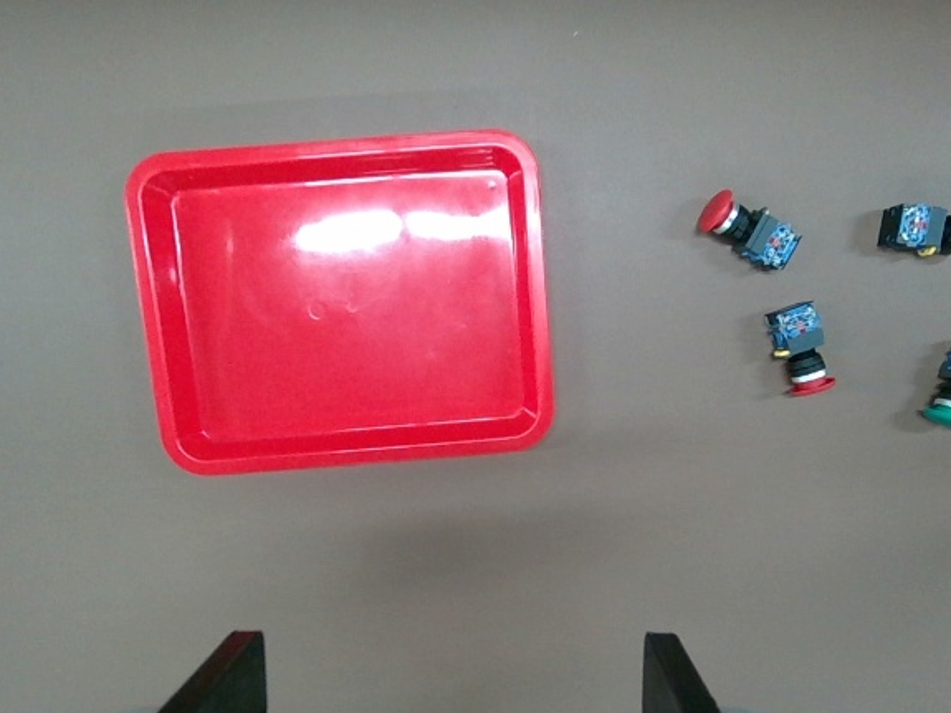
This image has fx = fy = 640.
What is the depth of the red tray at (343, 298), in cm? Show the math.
Actual size ≈ 33.1 cm
Edge pixels: (143, 317), (547, 288)
Size in pixels = √((547 − 143)² + (317 − 288)²) = 405 px
Depth = focal length × actual size ÷ size in pixels = 640 × 33.1 ÷ 405 = 52.3 cm
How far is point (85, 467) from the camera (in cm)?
56.5
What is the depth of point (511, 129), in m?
0.54
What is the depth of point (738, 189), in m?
0.55
